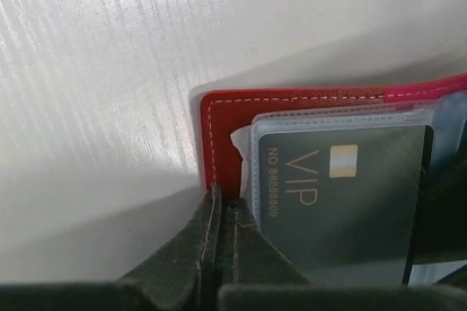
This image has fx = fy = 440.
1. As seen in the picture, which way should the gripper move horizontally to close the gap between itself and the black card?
right
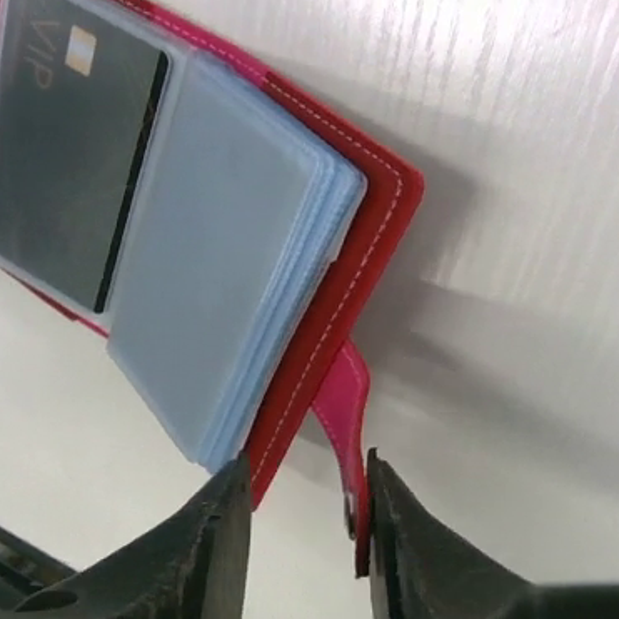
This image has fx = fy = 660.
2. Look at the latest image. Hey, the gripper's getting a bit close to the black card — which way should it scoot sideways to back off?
right
